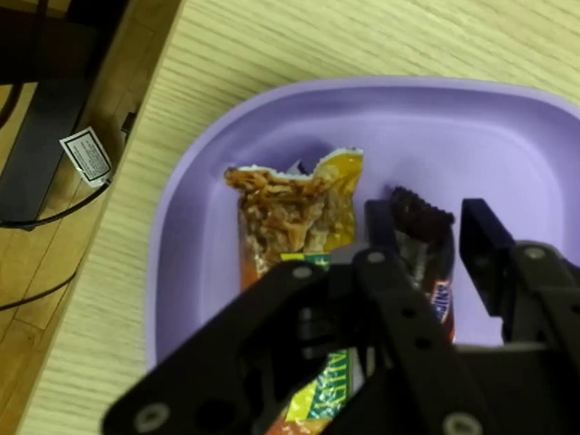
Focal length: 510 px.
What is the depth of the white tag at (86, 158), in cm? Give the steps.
Actual size ≈ 5.3 cm
Opposite edges: (74, 166), (104, 149)
Size in the image = sqrt((104 - 74)^2 + (166 - 149)^2) = 34 px
Depth = focal length * actual size / size in the image = 510 * 5.3 / 34 = 79.5 cm
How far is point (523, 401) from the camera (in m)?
0.09
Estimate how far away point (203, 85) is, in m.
0.19
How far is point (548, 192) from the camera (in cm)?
21.7
